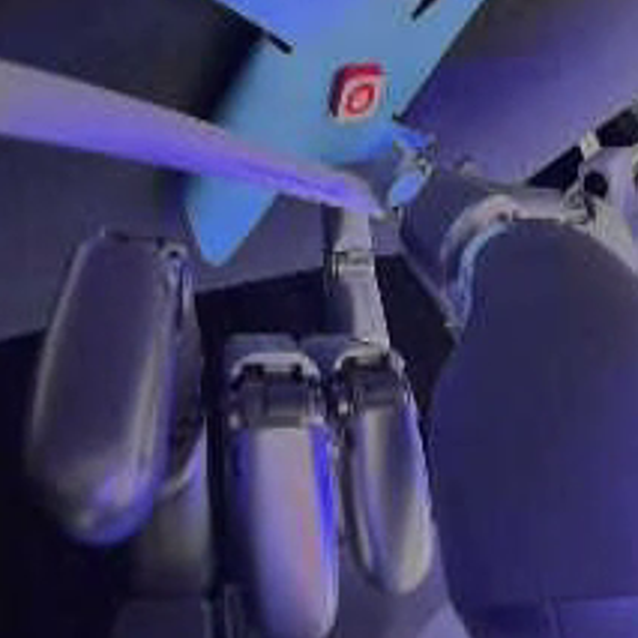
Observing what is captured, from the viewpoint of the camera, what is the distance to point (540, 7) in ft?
0.74

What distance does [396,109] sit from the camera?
0.765 ft

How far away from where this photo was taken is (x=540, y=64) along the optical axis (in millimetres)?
300

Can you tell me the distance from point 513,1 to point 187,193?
23.3cm

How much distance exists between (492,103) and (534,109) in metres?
0.09

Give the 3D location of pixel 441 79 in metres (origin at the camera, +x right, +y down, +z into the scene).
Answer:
(0.087, -0.145, 0.273)

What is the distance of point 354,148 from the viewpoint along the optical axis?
0.802 feet

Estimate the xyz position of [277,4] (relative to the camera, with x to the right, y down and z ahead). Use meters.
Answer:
(-0.021, -0.098, 0.143)

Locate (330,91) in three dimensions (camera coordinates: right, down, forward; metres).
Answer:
(0.003, -0.092, 0.195)

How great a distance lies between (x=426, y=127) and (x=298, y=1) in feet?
0.72

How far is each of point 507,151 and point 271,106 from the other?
39.6 cm

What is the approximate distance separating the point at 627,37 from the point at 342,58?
0.35 m

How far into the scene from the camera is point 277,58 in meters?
0.17

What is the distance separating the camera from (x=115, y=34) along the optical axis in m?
0.15

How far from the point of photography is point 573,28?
26.0 cm

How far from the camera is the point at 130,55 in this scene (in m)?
0.16

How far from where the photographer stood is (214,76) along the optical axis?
193mm
